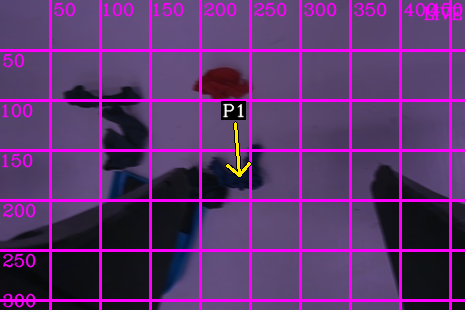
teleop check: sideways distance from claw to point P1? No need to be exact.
Left: 40 millimetres

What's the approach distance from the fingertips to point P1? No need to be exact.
Around 90 millimetres

